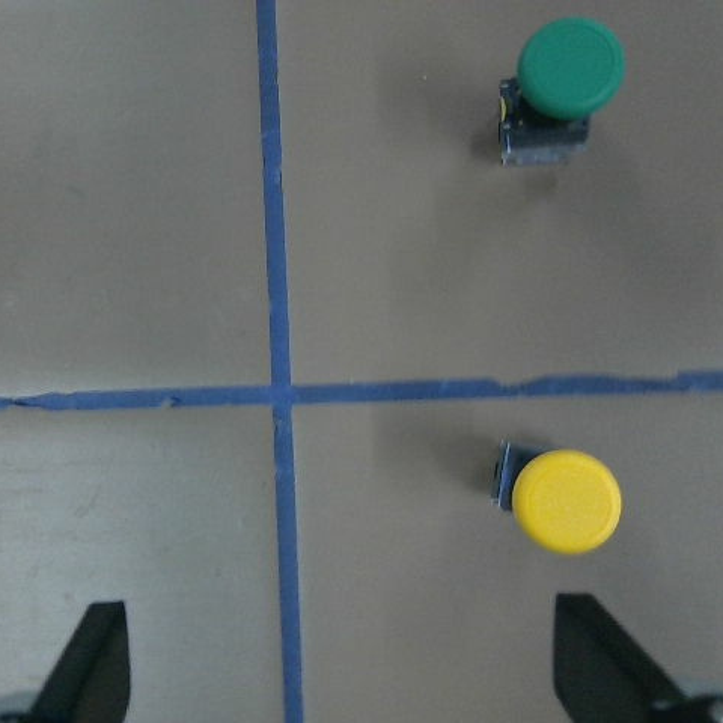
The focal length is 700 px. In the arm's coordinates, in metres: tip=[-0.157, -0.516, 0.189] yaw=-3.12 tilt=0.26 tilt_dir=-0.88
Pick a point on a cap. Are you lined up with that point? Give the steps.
Cap: pixel (568, 503)
Where the gripper would land: (373, 510)
Gap right in the picture ≈ 0.076 m
Gap up in the picture ≈ 0.011 m
Picture right, in the arm's axes = (cos(yaw), sin(yaw)) = (cos(-3.12), sin(-3.12)) = (-1.000, -0.022)
Picture up, in the arm's axes = (-sin(yaw), cos(yaw)) = (0.022, -1.000)
Move = gap right × picture right + gap up × picture up = 0.076 × (-1.000, -0.022) + 0.011 × (0.022, -1.000) = (-0.076, -0.013) m
New position = tip + move = (-0.157, -0.516) + (-0.076, -0.013) = (-0.233, -0.529) m
Distance to move = √((-0.076)² + (-0.013)²) = 0.077 m
Lined up (within 0.02 m)? 0.077 ≥ 0.02, so no
